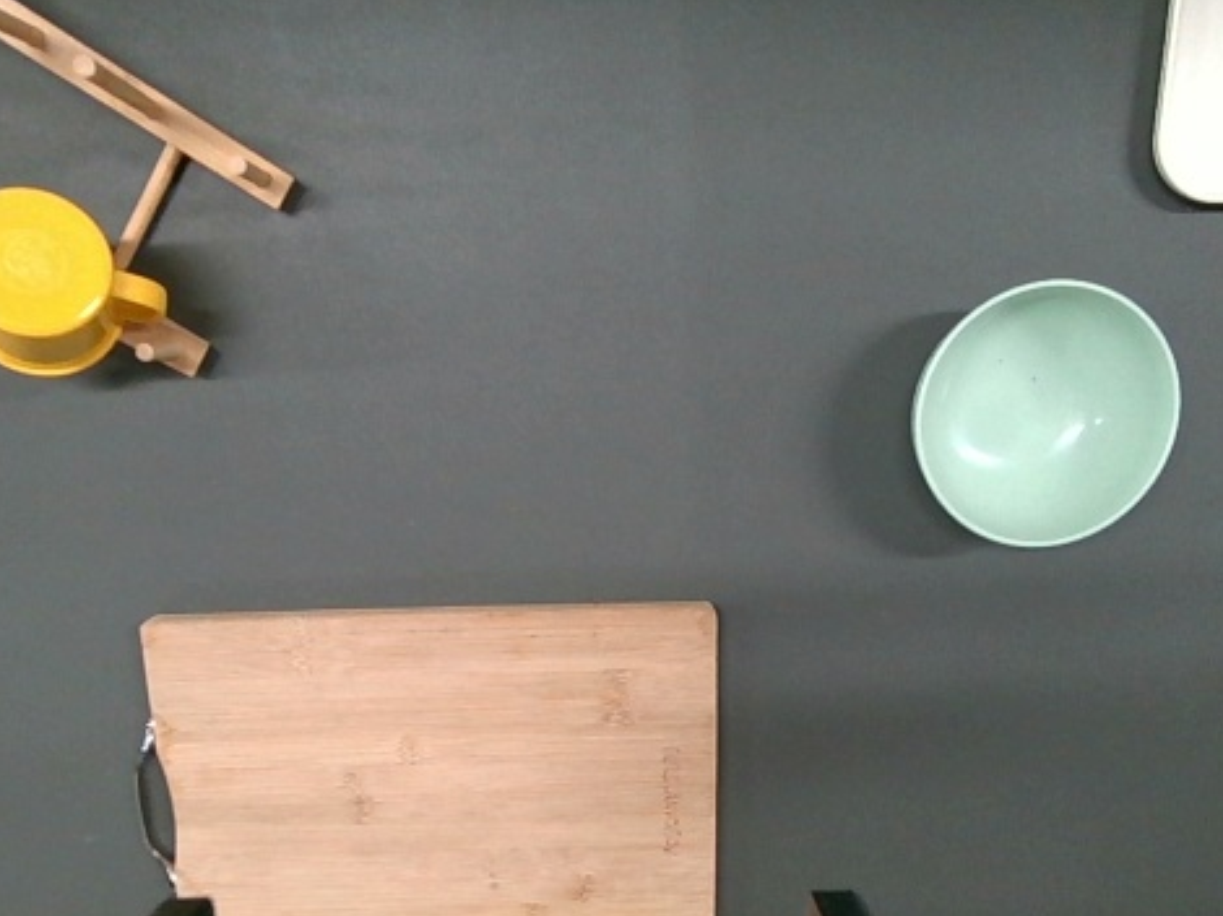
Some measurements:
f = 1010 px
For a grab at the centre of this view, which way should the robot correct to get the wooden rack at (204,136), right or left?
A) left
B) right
A)
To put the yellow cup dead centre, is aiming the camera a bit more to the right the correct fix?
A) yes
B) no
B)
